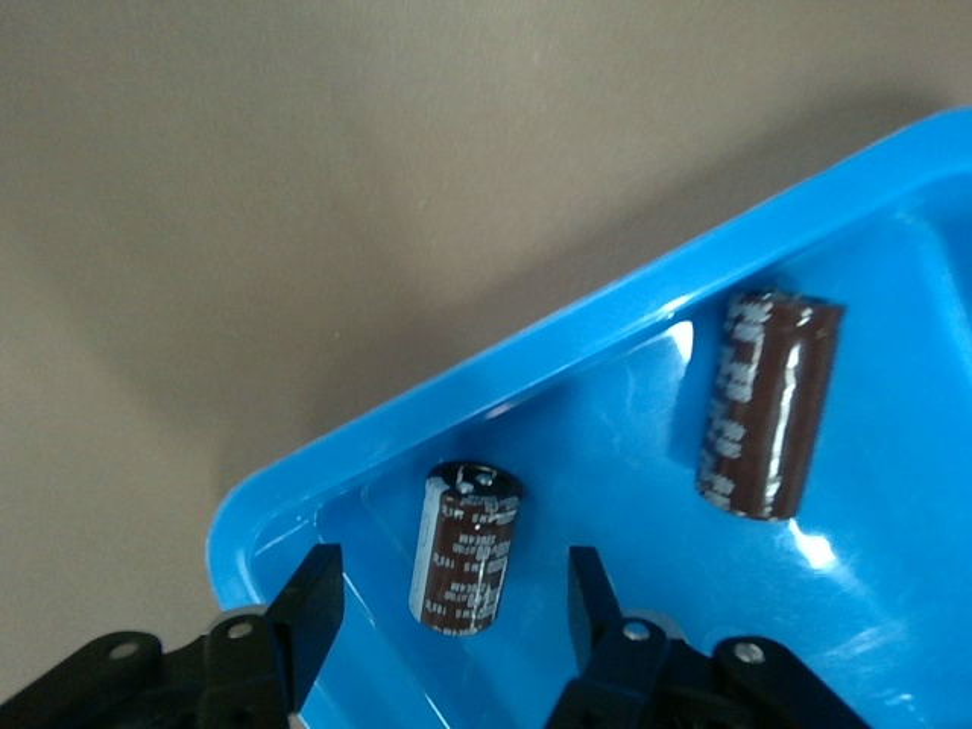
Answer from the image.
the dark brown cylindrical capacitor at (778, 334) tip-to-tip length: 6.1 cm.
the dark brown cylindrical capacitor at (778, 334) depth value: 15.2 cm.
